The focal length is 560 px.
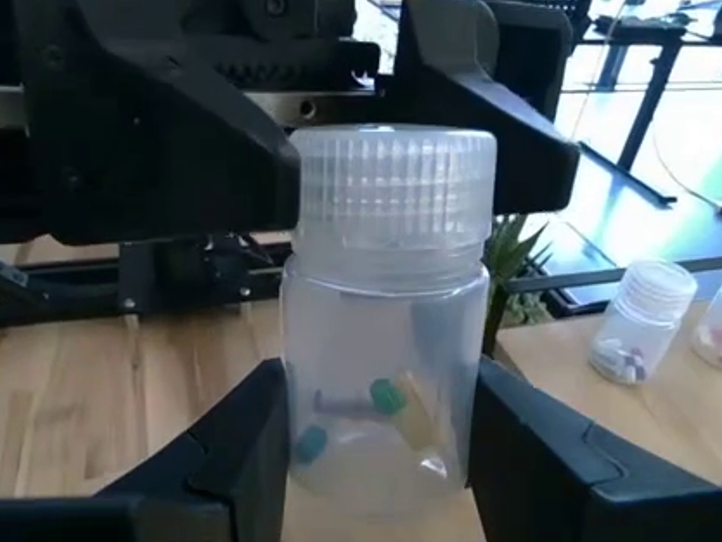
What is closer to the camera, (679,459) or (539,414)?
(539,414)

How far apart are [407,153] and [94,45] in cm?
6.1

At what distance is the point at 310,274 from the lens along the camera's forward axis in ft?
0.29

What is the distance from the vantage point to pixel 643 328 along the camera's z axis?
27.2 cm

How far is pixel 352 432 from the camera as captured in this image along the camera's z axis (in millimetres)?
90

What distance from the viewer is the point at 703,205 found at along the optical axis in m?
2.87

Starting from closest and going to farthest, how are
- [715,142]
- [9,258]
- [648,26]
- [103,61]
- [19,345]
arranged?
[103,61] → [19,345] → [9,258] → [648,26] → [715,142]

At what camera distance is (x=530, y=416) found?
0.261 feet

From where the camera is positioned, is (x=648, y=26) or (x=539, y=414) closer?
(x=539, y=414)

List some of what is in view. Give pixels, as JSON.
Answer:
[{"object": "clear white-capped bottle", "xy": [385, 310]}]

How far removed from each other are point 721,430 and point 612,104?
3.92 metres

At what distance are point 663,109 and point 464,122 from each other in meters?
4.43

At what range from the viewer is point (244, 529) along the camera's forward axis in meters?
0.06

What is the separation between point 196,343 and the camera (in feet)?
1.64

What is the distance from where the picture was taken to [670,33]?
2417mm

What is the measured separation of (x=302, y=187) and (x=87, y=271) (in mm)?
516

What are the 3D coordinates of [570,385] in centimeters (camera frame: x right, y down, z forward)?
(10.9, 6.0, 30.1)

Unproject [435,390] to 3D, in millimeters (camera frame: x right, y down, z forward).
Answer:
(12, 19, 89)
